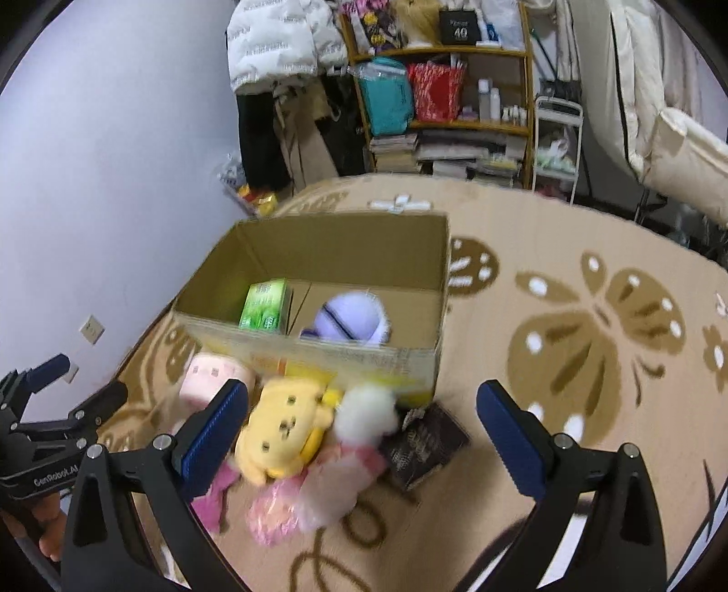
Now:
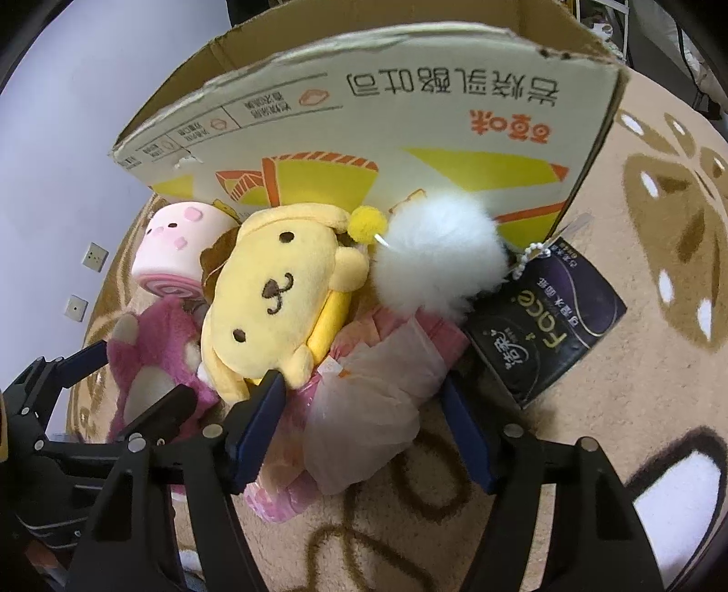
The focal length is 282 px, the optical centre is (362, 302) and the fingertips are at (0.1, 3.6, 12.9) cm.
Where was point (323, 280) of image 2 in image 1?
[310, 423]
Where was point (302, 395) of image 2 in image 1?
[296, 480]
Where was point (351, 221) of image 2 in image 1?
[324, 395]
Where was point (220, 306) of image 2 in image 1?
[254, 431]
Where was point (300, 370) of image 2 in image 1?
[297, 467]
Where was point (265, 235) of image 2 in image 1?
[279, 396]
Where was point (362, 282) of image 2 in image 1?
[329, 424]
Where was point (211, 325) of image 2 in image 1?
[247, 440]
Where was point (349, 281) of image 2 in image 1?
[323, 424]
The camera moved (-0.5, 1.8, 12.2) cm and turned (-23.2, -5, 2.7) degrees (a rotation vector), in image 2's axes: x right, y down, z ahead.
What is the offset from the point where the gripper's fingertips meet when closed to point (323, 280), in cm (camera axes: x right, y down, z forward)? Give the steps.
In image 1: (310, 423)
Lens distortion: too large to triangulate
Estimated depth ≈ 11.4 cm
Right of the camera = (x − centre x) × depth ÷ focal length = (323 − 362) × 11.4 ÷ 282 = -1.6 cm
Down from the camera = (y − centre y) × depth ÷ focal length = (280 − 302) × 11.4 ÷ 282 = -0.9 cm
Offset = (right, down, depth) − fingertips = (-1.6, -0.9, 11.4) − (0.1, 3.6, 12.9) = (-1.7, -4.5, -1.5) cm
Between the fingers? no
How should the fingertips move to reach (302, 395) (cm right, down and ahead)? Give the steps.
In image 1: (296, 480)
Lens distortion: too large to triangulate
Estimated depth ≈ 11.1 cm
Right of the camera ≈ -2.5 cm
Down from the camera ≈ 3.9 cm
Offset = (right, down, depth) − fingertips = (-2.5, 3.9, 11.1) − (0.1, 3.6, 12.9) = (-2.6, 0.3, -1.8) cm
Between the fingers? maybe
